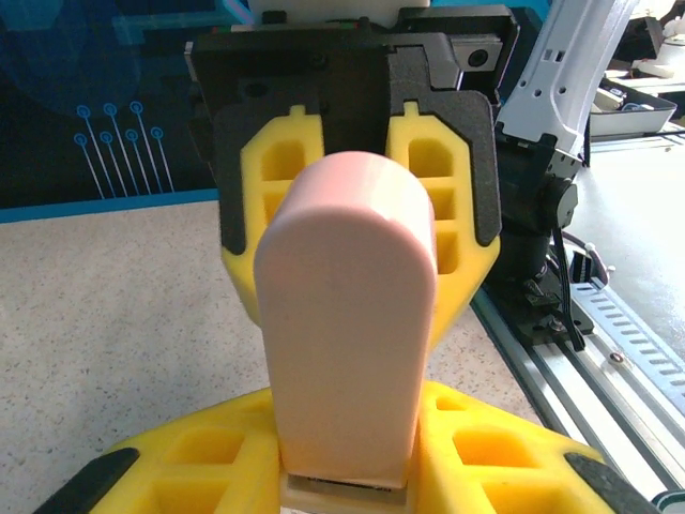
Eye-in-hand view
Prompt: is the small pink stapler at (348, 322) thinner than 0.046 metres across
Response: yes

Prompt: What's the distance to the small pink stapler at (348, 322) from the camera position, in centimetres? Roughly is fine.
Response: 5

